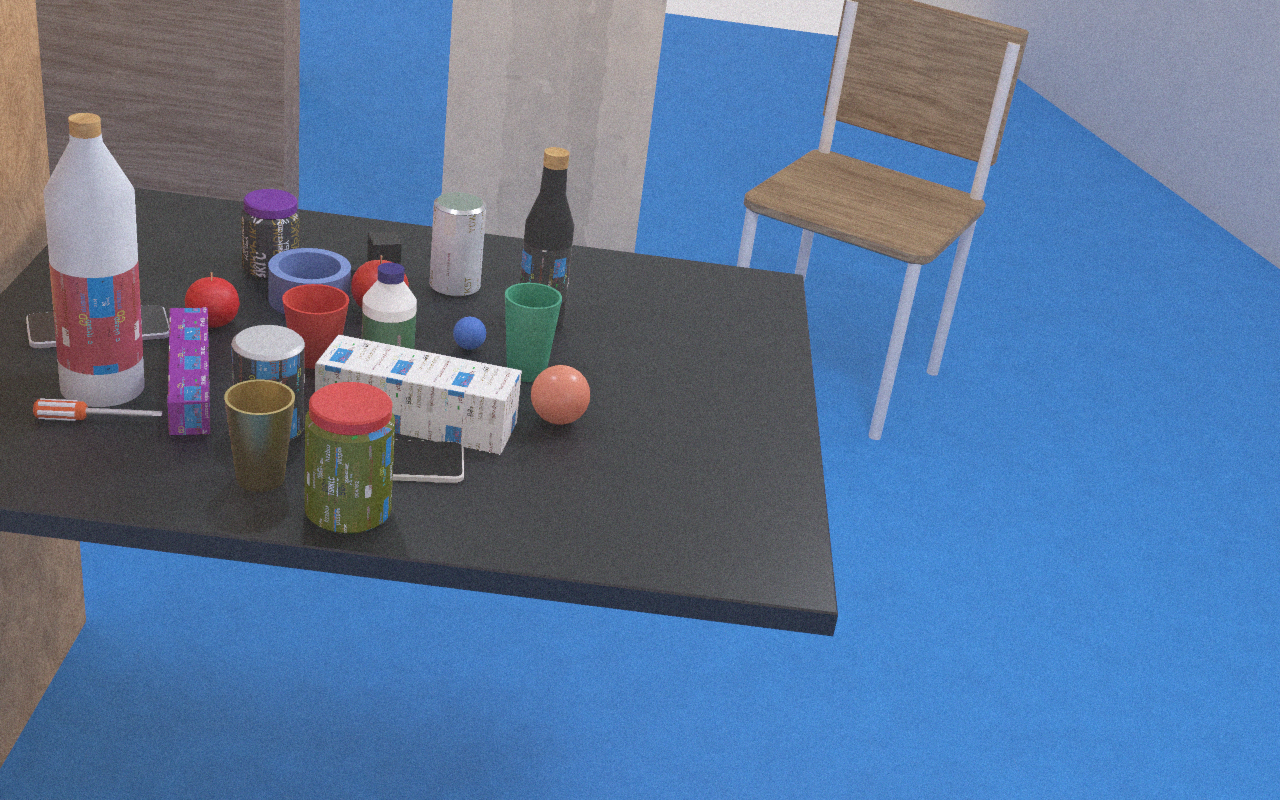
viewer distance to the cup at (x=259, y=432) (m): 1.5
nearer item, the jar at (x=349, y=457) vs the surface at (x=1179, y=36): jar at (x=349, y=457)
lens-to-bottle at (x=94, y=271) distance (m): 1.6
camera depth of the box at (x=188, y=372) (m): 1.6
